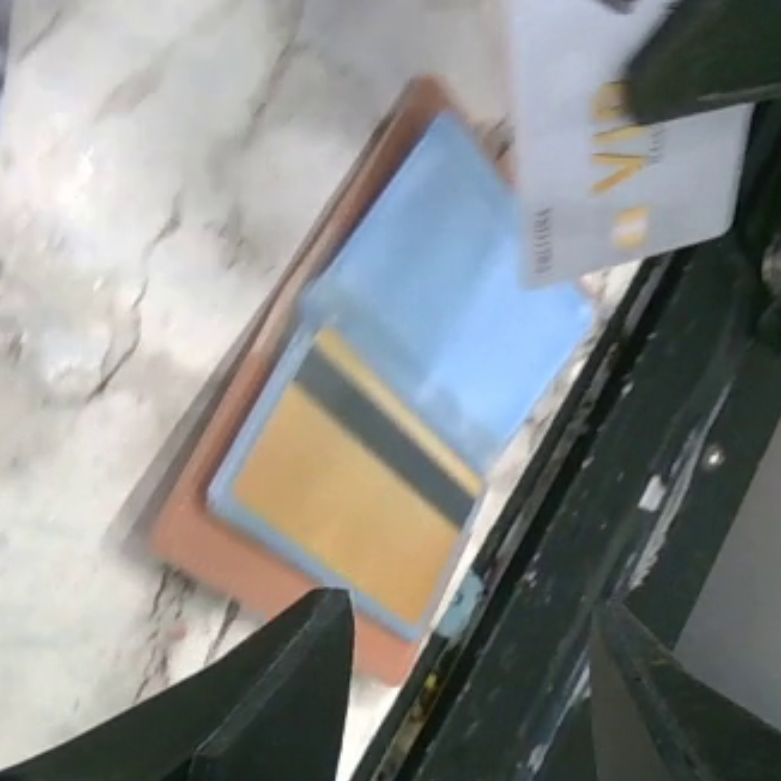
Q: To get my fingers lined up with the card seen at x=616, y=190, which way and how far do I move sideways? Roughly is fine.
A: Right: 3 centimeters
Q: gripper pushed 20 centimeters where it points... still short of the card seen at x=616, y=190?
A: No
